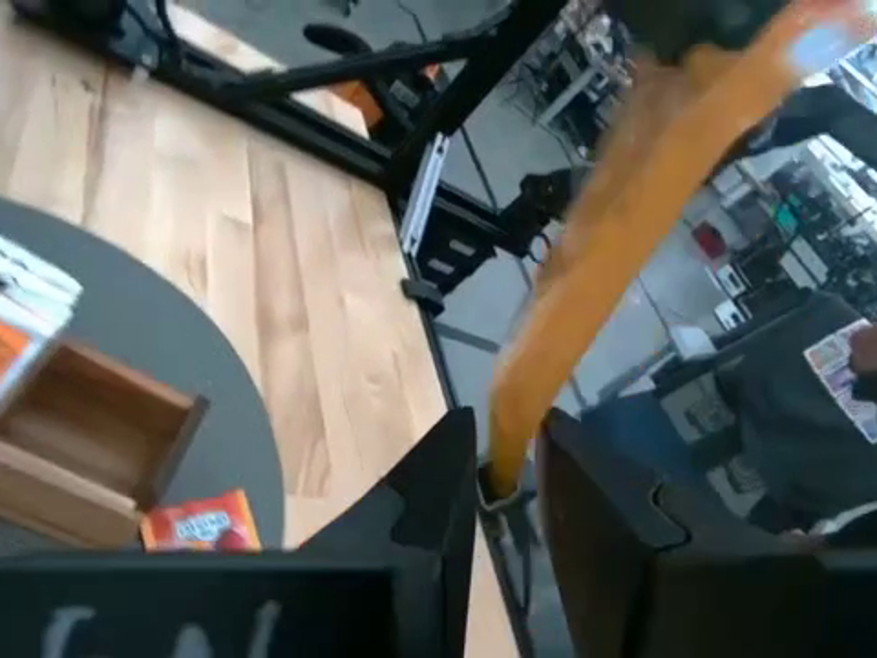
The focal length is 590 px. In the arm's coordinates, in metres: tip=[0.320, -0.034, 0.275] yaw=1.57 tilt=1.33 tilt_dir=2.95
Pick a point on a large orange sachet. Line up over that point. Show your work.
Large orange sachet: at (207, 523)
Spot straight below the gripper: (508, 437)
Offset right in the image ≈ 0.011 m, after correcting for the viewing angle (in raw pixels, the point is left of the landing spot)
Offset up in the image ≈ 0.135 m, after correcting for the viewing angle (in raw pixels, the point is below the landing spot)
Image right, in the arm's axes = (cos(yaw), sin(yaw)) = (cos(1.57), sin(1.57)) = (0.001, 1.000)
Image up, in the arm's axes = (-sin(yaw), cos(yaw)) = (-1.000, 0.001)
Move = offset right · image right + offset up · image up = 0.011 · (0.001, 1.000) + 0.135 · (-1.000, 0.001) = (-0.135, 0.011) m
Goal = tip + move = (0.320, -0.034) + (-0.135, 0.011) = (0.185, -0.023) m
Distance to move = √((-0.135)² + 0.011²) = 0.135 m
Lined up before moving (within 0.02 m)? 0.135 ≥ 0.02, so no
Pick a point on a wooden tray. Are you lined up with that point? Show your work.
Wooden tray: at (123, 428)
Spot straight below the gripper: (508, 437)
Offset right in the image ≈ -0.057 m
Offset up in the image ≈ 0.163 m
Image right, in the arm's axes = (cos(yaw), sin(yaw)) = (cos(1.57), sin(1.57)) = (0.001, 1.000)
Image up, in the arm's axes = (-sin(yaw), cos(yaw)) = (-1.000, 0.001)
Move = offset right · image right + offset up · image up = -0.057 · (0.001, 1.000) + 0.163 · (-1.000, 0.001) = (-0.163, -0.057) m
Goal = tip + move = (0.320, -0.034) + (-0.163, -0.057) = (0.157, -0.091) m
Distance to move = √((-0.163)² + (-0.057)²) = 0.173 m
Lined up (within 0.02 m)? 0.173 ≥ 0.02, so no
